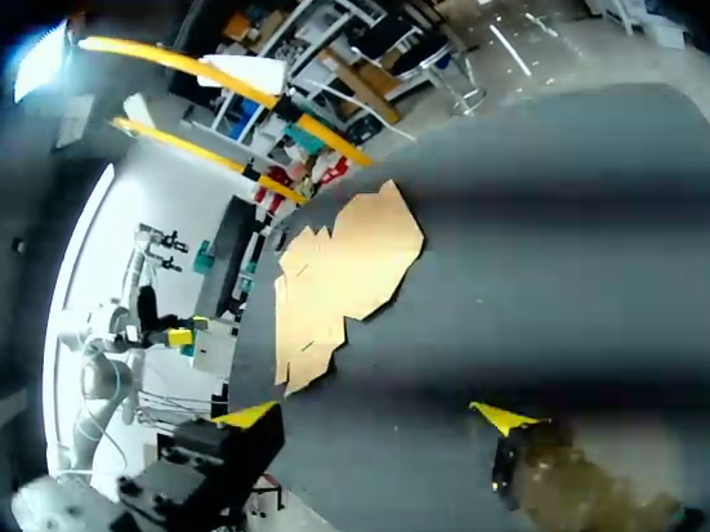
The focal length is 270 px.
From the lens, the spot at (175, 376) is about 237.2 centimetres away.
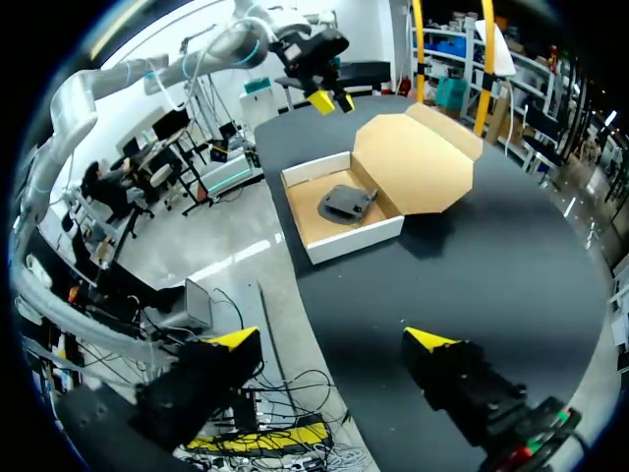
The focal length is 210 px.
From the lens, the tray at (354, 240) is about 28.1 centimetres away.
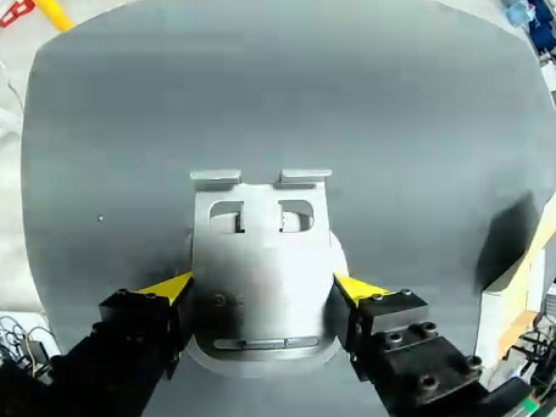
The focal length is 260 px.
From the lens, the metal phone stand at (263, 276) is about 9.1 centimetres away.
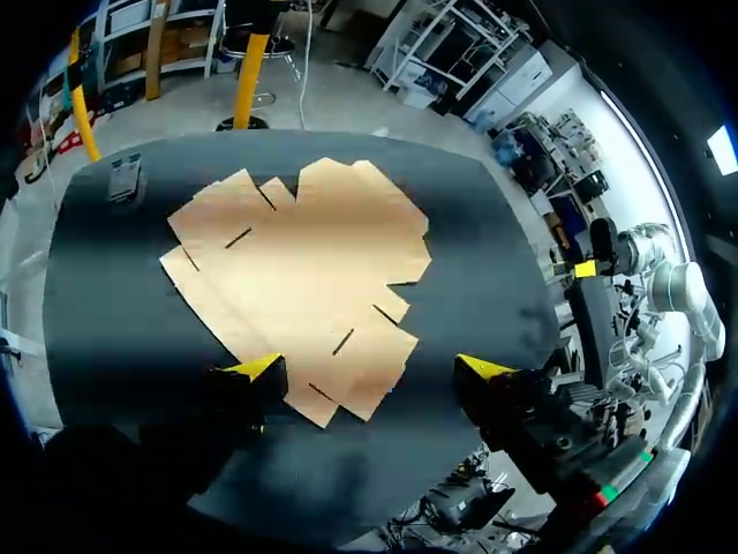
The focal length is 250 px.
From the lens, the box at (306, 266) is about 31.0 centimetres away.
